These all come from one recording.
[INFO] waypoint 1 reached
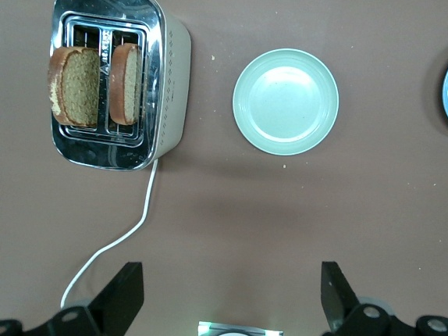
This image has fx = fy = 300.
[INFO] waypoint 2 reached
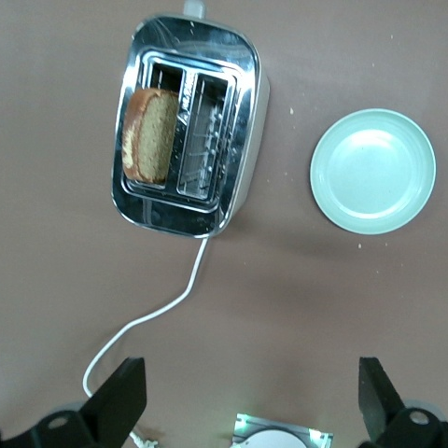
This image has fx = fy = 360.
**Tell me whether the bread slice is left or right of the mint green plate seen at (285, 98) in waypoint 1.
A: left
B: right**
A

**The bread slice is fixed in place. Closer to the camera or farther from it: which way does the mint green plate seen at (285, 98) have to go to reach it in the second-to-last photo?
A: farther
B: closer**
B

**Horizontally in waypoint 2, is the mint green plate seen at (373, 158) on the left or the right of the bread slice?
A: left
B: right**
B

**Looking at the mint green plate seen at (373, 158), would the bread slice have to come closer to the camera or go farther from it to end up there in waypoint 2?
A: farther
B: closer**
A

